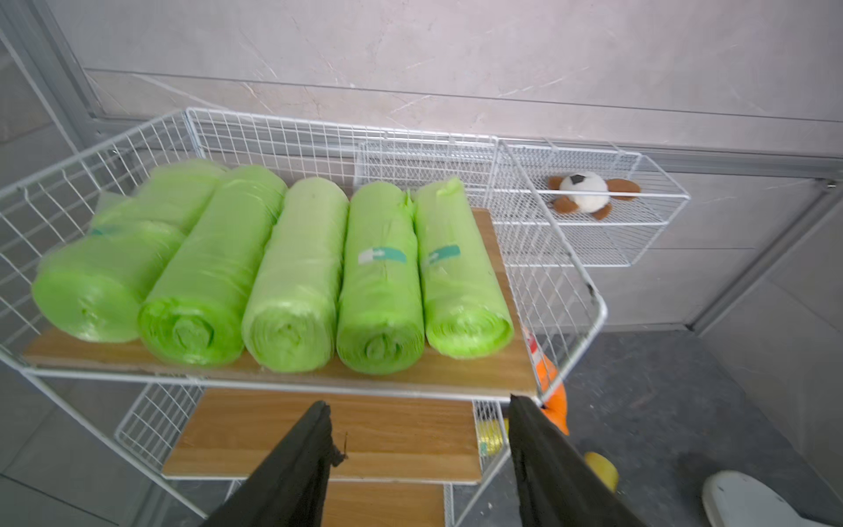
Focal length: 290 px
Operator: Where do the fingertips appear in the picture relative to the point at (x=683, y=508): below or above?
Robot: Above
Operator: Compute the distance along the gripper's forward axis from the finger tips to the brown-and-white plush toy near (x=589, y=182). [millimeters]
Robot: About 328 mm
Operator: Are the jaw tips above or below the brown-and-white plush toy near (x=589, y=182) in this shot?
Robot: Below
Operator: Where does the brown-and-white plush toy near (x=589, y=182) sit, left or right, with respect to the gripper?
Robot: Right
